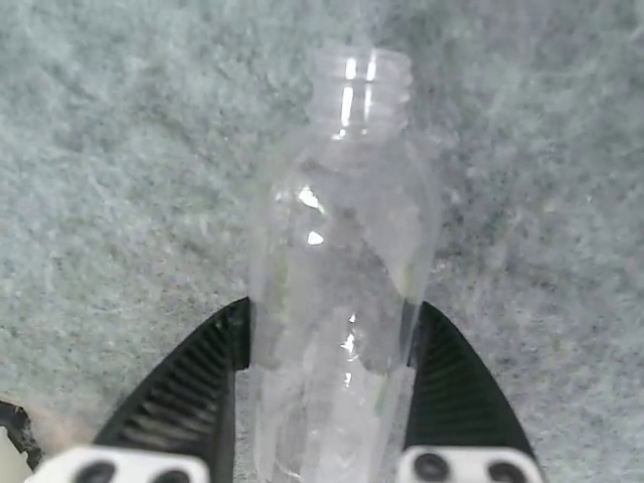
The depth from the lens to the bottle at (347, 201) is 11.4cm.
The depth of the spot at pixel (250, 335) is 12.5cm.
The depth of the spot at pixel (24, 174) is 12.9cm.
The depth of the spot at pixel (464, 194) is 12.2cm.
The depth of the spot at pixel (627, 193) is 11.8cm.
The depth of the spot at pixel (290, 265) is 12.3cm.
